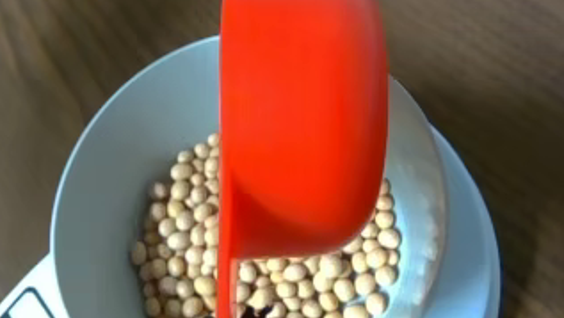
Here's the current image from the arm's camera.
- the spot at pixel (203, 183) camera depth: 0.21 m.
- the spot at pixel (200, 125) farther than the spot at pixel (413, 283) by: 0.05 m.
- d(the spot at pixel (200, 125), the spot at pixel (203, 183)): 0.02 m.
